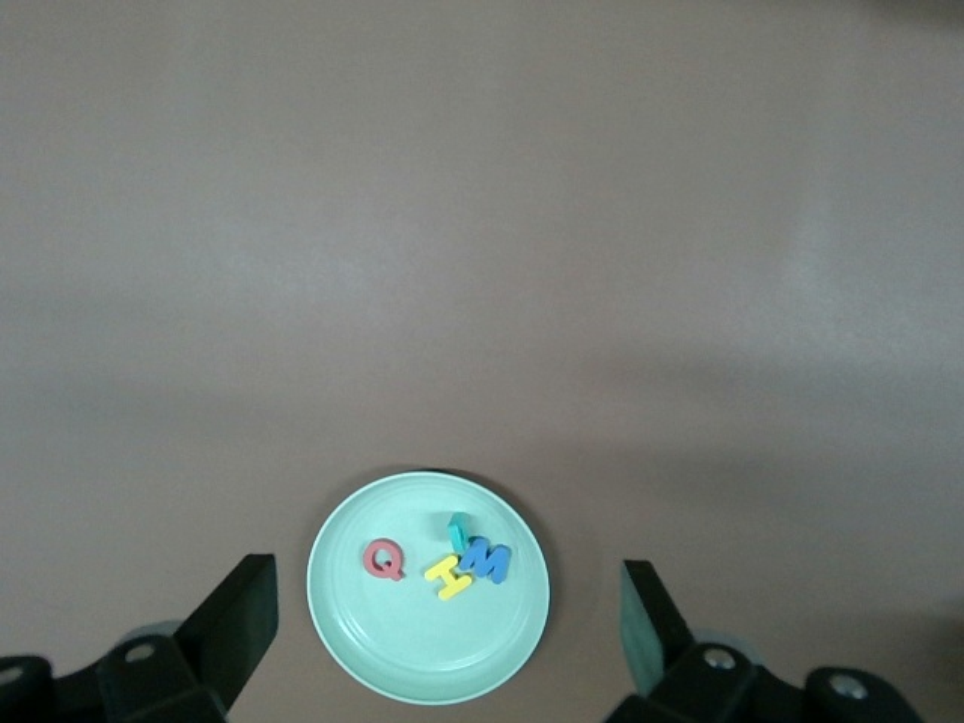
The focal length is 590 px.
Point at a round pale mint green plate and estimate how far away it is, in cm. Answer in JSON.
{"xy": [424, 648], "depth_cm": 50.3}
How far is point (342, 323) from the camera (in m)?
0.487
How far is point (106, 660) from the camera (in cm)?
10.3
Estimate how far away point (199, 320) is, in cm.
49.3
